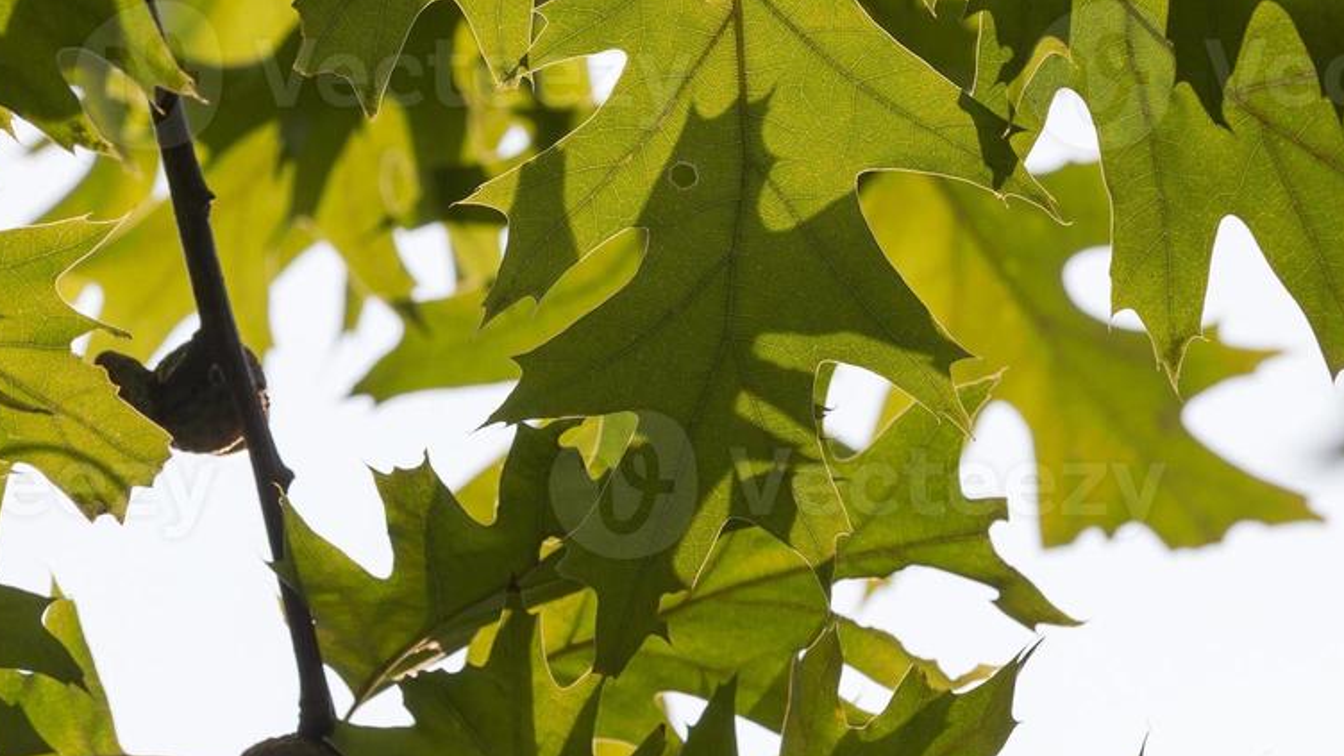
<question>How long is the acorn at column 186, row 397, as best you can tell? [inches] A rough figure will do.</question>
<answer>1 inch.</answer>
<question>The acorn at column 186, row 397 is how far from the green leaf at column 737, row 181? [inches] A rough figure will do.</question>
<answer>5 inches.</answer>
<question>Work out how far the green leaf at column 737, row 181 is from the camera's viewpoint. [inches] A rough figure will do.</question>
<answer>18 inches.</answer>
